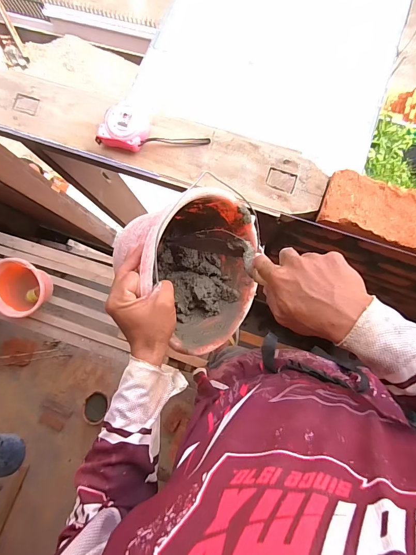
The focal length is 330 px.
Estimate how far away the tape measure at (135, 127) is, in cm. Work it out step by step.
Edges: (107, 110), (209, 143)
Real size: about 20.3 cm
Size in pixels = sqrt((209 - 107)^2 + (143 - 110)^2) = 107 px
Distance = focal length * real size / size in pixels = 330 * 20.3 / 107 = 62.6 cm
